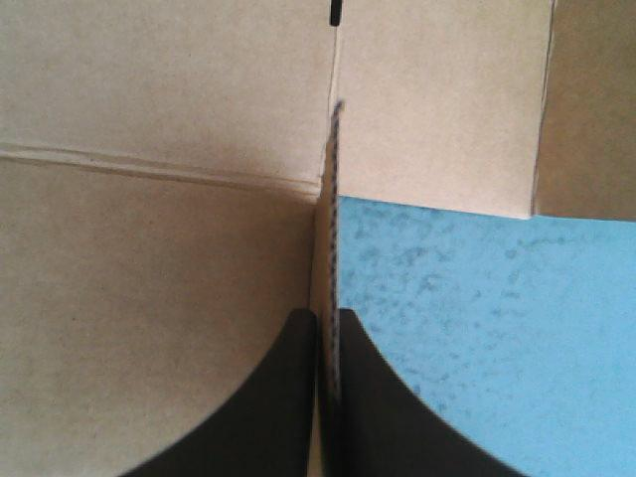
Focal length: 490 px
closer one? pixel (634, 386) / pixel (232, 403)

pixel (232, 403)

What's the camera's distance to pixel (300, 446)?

6.8 centimetres

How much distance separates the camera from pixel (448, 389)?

22.7 centimetres

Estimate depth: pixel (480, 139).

22.0 centimetres

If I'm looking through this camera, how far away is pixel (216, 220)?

18.0 centimetres

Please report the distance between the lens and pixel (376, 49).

20.1 centimetres

